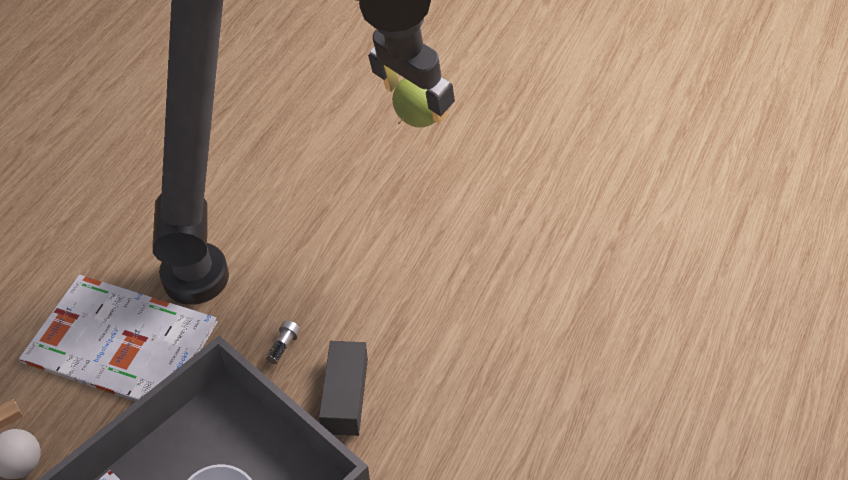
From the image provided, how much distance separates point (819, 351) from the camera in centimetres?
155.5

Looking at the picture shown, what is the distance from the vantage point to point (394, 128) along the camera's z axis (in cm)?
186.1

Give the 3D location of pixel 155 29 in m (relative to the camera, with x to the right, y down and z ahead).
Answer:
(-0.519, -0.407, 2.042)

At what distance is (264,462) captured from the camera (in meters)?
1.454

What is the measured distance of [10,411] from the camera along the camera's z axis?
1.495 meters

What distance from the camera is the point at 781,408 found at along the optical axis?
1.496 m

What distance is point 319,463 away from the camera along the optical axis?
145.1 centimetres

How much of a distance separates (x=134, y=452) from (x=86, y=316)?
0.251 meters

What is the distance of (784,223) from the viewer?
1710 mm

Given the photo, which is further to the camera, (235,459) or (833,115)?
(833,115)

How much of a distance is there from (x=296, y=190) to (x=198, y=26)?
558 millimetres

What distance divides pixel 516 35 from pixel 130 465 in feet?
3.500

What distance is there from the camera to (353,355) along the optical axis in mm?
1508

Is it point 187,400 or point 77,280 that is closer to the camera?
point 187,400

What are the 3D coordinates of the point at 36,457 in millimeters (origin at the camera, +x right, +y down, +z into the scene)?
(-524, 294, 1428)

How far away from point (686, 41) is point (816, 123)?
0.294 meters

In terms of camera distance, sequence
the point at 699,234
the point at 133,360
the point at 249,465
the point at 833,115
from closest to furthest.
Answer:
the point at 249,465 < the point at 133,360 < the point at 699,234 < the point at 833,115
